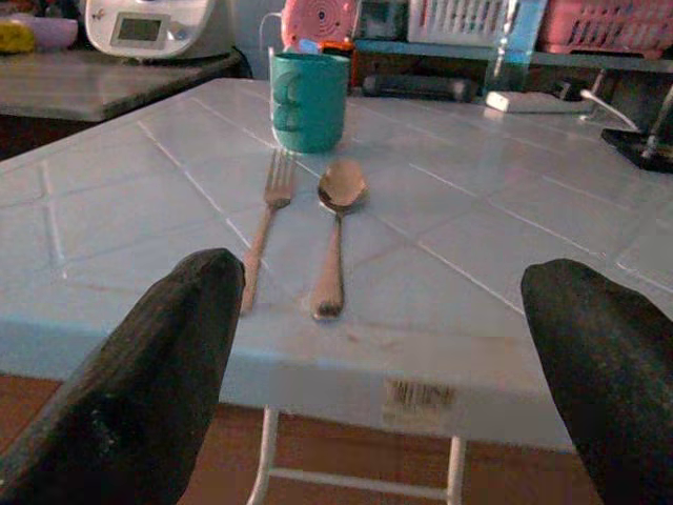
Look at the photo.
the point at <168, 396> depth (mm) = 63
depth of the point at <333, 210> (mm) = 329
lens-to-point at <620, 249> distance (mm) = 309
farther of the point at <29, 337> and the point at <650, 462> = point at <29, 337>
